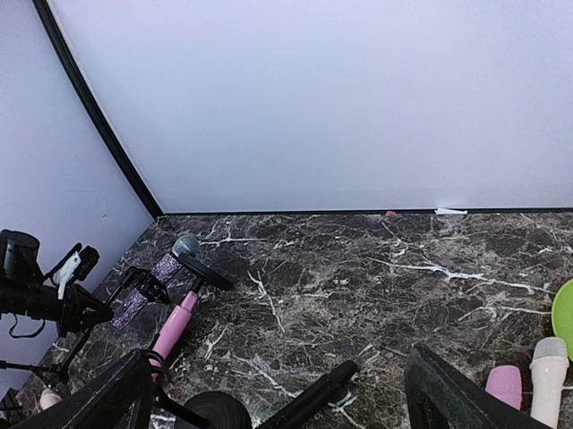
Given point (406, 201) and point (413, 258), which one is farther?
point (406, 201)

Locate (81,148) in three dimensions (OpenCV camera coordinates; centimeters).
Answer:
(-56.6, -19.2, 74.8)

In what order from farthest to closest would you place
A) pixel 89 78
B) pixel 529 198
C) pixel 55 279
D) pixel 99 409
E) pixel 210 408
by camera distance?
pixel 89 78
pixel 529 198
pixel 55 279
pixel 210 408
pixel 99 409

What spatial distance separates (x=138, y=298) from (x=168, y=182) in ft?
1.355

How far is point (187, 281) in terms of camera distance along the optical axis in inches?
24.56

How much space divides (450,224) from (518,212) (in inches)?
5.52

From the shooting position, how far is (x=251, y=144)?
64.1 centimetres

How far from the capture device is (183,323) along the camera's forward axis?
18.48 inches

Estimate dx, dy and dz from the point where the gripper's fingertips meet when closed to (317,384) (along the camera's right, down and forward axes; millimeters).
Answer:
(47, 154, 238)

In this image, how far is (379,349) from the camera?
1.203 feet

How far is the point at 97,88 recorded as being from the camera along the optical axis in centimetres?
71.3

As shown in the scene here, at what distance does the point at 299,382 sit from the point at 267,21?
1.842 ft

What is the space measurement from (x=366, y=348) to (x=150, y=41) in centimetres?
70.6

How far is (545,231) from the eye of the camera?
0.381 metres

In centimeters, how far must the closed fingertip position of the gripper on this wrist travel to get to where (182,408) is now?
29.0

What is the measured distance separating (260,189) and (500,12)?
60.2cm

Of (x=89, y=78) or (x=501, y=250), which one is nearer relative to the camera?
(x=501, y=250)

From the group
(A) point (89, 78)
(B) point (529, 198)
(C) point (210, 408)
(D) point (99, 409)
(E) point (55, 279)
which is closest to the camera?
(D) point (99, 409)

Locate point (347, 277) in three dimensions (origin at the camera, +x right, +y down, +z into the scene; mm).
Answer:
(114, 102, 486)

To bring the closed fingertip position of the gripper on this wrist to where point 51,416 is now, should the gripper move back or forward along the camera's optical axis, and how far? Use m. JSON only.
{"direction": "back", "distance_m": 0.045}

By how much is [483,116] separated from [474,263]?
236 millimetres

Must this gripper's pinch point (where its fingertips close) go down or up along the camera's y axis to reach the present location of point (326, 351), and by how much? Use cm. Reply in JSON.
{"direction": "down", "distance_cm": 13.7}

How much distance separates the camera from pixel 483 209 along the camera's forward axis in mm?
502

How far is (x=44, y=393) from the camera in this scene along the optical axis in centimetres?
40.7

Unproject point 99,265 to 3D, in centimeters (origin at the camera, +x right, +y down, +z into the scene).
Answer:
(-52.8, 15.0, 79.6)

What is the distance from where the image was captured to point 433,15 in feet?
1.118

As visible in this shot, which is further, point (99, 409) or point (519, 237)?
point (519, 237)
